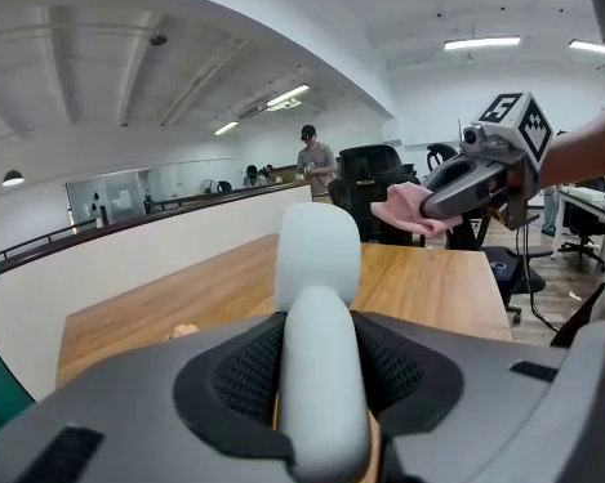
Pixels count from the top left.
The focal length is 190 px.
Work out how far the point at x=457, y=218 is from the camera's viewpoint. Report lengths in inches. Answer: Depth: 7 in.
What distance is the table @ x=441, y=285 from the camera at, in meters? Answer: Estimated at 0.42 m.
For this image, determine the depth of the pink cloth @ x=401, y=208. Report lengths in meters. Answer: Close to 0.21 m.
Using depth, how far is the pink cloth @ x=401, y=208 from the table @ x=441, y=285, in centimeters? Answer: Around 35 cm, point to point.
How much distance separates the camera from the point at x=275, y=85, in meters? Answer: The camera is 3.58 m from the point at x=275, y=85.
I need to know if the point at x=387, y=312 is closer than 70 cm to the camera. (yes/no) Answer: Yes
